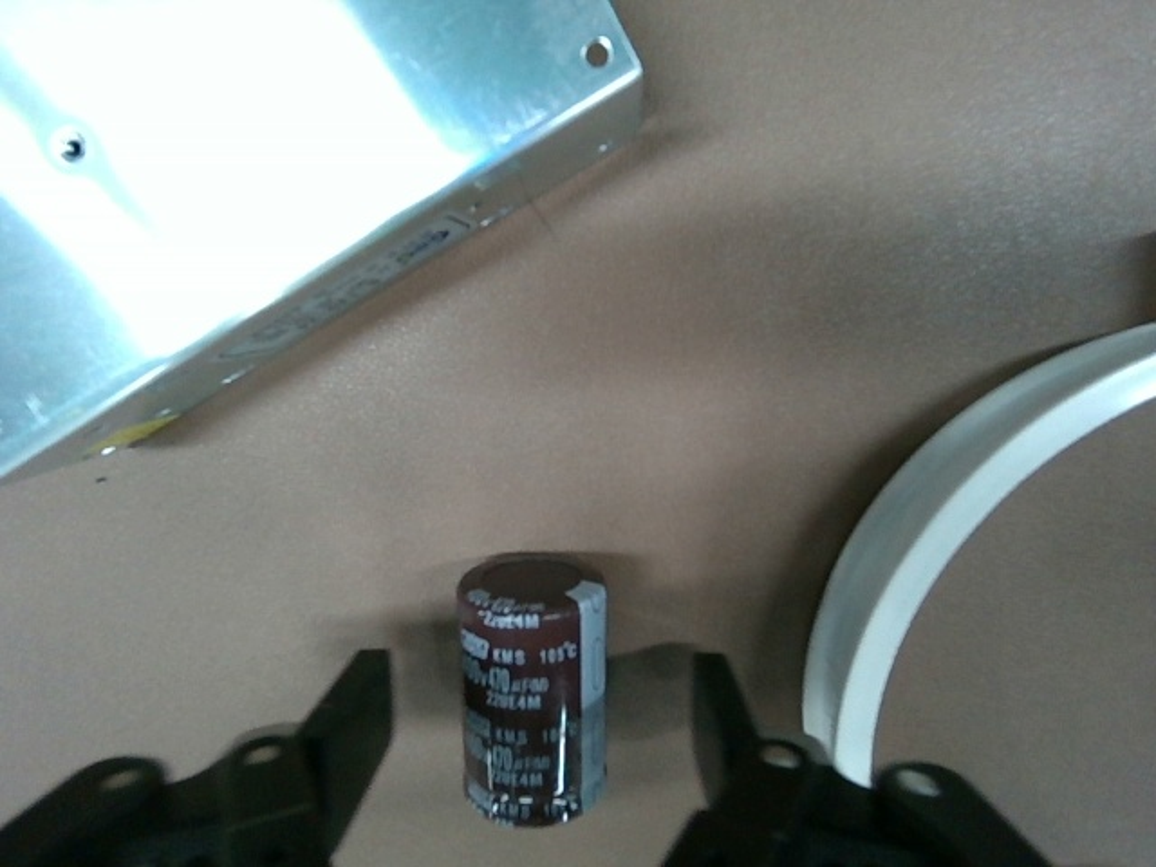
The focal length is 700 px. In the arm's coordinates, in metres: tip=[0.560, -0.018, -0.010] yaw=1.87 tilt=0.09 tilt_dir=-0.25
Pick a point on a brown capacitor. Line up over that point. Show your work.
Brown capacitor: pixel (528, 669)
Where the gripper would land: (539, 705)
Offset right in the picture ~ 0.002 m
Offset up in the picture ~ 0.027 m
Picture right, in the arm's axes = (cos(yaw), sin(yaw)) = (cos(1.87), sin(1.87)) = (-0.295, 0.956)
Picture up, in the arm's axes = (-sin(yaw), cos(yaw)) = (-0.956, -0.295)
Move = offset right * picture right + offset up * picture up = 0.002 * (-0.295, 0.956) + 0.027 * (-0.956, -0.295) = (-0.026, -0.006) m
Goal = tip + move = (0.560, -0.018) + (-0.026, -0.006) = (0.534, -0.024) m
Distance to move = sqrt((-0.026)**2 + (-0.006)**2) = 0.027 m
Lined up to begin with (within 0.02 m)? 0.027 >= 0.02, so no
